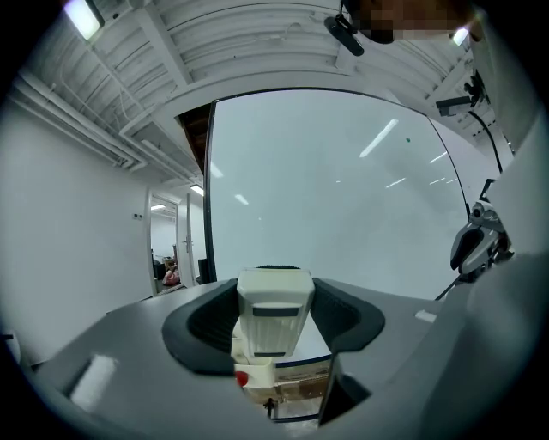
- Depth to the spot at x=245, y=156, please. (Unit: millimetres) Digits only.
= 330
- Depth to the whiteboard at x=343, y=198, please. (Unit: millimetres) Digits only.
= 304
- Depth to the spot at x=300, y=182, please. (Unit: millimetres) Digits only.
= 314
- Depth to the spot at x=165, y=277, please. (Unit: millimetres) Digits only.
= 2561
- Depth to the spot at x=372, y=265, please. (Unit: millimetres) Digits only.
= 275
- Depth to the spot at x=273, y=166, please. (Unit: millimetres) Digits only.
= 323
